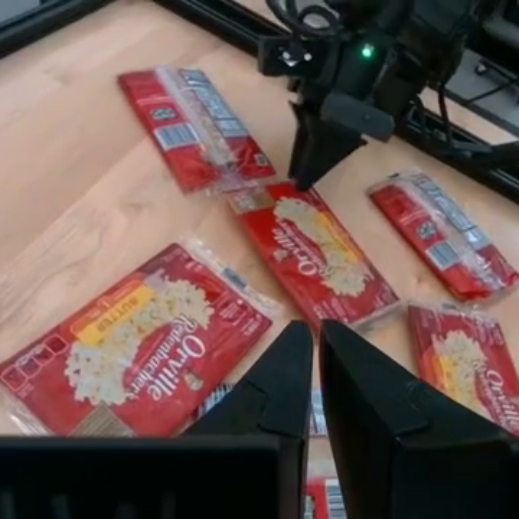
Wrist camera up/down from the tool axis toward the popcorn bag seen at (196, 129)	up
the popcorn bag seen at (196, 129) along-axis offset from the fingertips	38 cm
L/R offset from the jaws to the packet seen at (340, 290)	right: 5 cm
the packet seen at (340, 290) distance along gripper axis	27 cm
